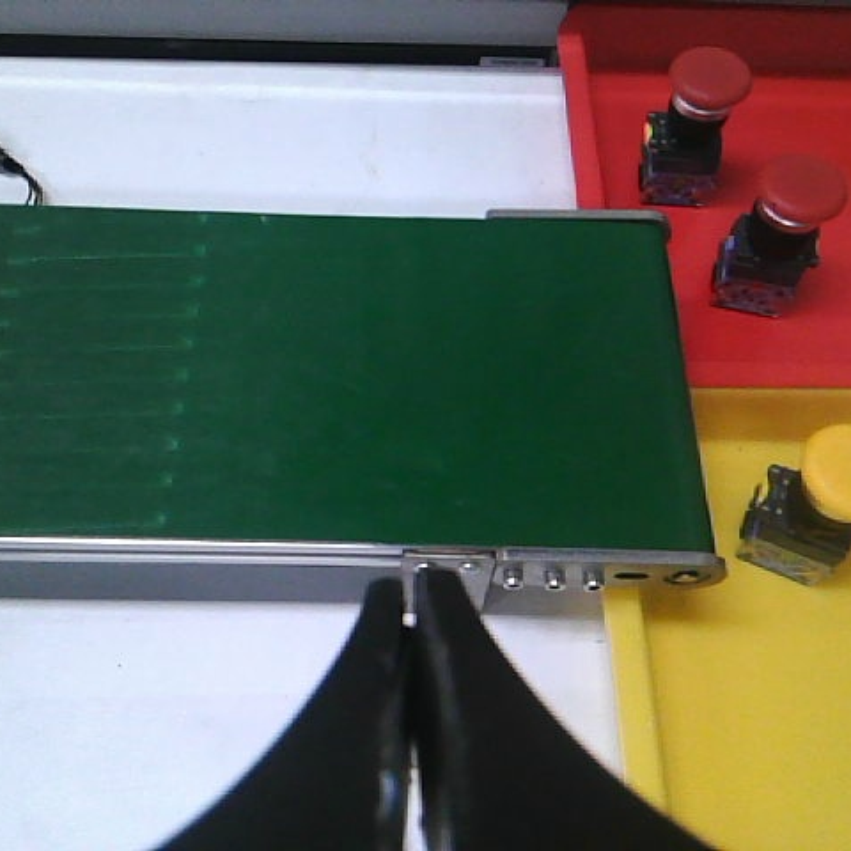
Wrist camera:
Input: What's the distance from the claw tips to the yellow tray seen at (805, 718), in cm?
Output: Around 28 cm, I'd say.
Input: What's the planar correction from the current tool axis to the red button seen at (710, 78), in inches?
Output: The gripper should go 5 in right and 3 in up.
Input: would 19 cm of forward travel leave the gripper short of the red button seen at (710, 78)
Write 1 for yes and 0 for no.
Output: 1
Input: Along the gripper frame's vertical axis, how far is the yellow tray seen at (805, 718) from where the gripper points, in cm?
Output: Go 16 cm down.
